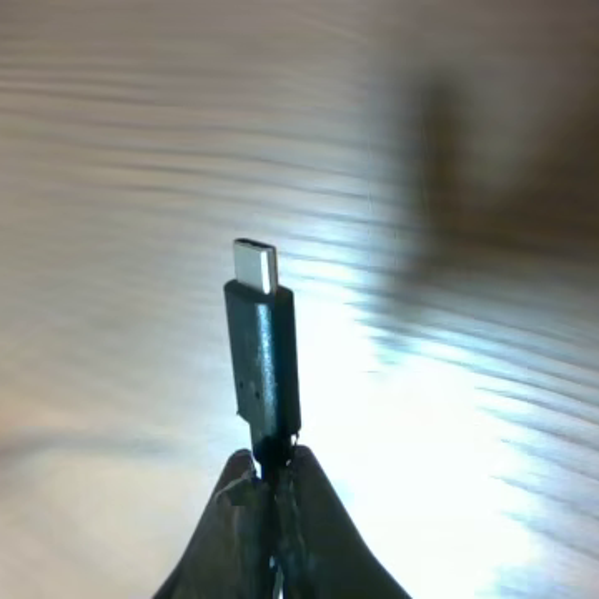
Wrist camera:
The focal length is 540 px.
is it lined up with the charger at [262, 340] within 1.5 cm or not no
